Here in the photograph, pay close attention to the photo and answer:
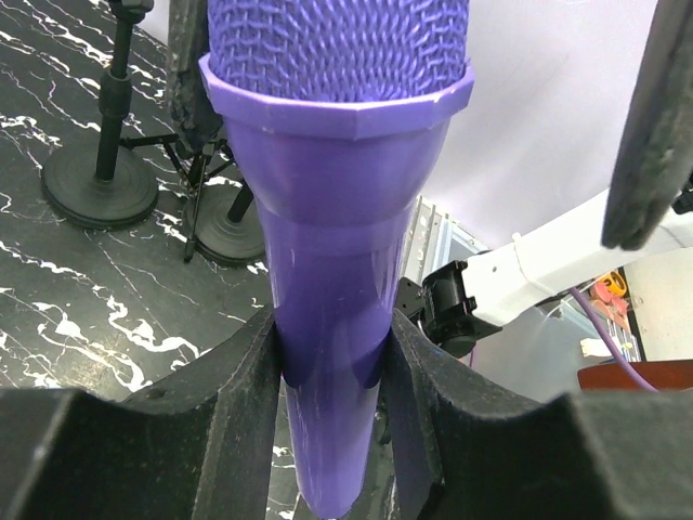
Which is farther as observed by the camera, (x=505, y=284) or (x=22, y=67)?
(x=22, y=67)

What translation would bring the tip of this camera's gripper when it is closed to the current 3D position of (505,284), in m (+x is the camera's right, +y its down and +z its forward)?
(0.160, 0.002, 0.252)

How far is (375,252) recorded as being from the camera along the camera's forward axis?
3.48 inches

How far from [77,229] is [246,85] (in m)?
0.43

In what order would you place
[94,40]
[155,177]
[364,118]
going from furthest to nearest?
1. [94,40]
2. [155,177]
3. [364,118]

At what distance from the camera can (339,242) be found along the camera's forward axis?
8.4cm

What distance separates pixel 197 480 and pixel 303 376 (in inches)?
2.43

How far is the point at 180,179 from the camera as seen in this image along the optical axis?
508 millimetres

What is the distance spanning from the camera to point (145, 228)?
45.3 centimetres

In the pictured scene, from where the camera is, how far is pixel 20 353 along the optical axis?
0.34 m

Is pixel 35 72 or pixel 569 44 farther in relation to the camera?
pixel 569 44

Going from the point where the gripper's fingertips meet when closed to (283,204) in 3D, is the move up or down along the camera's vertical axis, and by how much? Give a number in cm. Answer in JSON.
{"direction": "up", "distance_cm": 2.9}

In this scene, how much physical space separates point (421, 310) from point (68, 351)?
14.30 inches

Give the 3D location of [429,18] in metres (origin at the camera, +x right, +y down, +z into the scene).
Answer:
(0.014, -0.037, 0.063)

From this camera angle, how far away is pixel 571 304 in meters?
0.82

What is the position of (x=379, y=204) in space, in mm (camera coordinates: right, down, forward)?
(7, -11, 77)

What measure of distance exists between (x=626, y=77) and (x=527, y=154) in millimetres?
150

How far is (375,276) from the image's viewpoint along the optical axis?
3.72 inches

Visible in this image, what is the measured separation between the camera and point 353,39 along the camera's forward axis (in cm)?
6.0

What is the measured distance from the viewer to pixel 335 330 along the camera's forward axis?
0.10 meters

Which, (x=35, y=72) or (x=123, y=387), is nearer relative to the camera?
(x=123, y=387)

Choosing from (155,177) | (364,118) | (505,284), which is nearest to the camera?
(364,118)

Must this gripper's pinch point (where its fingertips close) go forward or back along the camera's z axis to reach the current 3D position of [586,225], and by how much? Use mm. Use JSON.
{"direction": "forward", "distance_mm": 203}

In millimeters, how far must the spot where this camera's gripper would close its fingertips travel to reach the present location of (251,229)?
372

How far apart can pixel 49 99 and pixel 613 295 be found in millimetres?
2796

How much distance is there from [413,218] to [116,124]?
1.522ft

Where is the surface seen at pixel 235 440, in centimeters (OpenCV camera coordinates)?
(-1.7, 2.9, 6.9)
